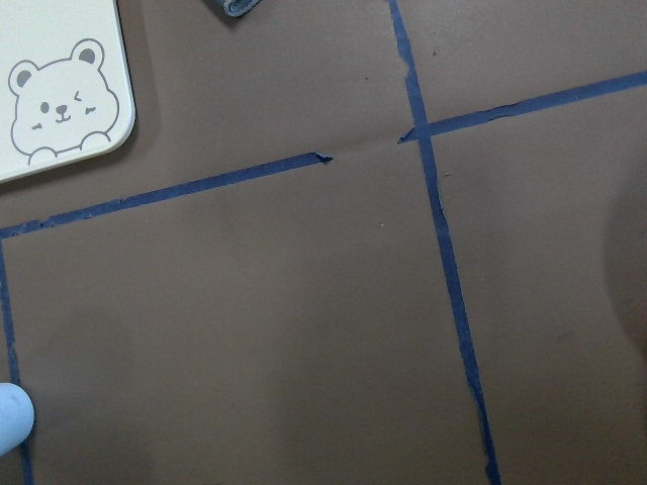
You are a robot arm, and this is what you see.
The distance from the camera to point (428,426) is 14 in.
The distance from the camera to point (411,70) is 14 in.
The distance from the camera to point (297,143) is 15 in.
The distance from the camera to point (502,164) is 14 in.
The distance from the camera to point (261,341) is 15 in.
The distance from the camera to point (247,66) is 15 in.
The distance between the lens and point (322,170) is 15 in.
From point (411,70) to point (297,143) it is 4 in.
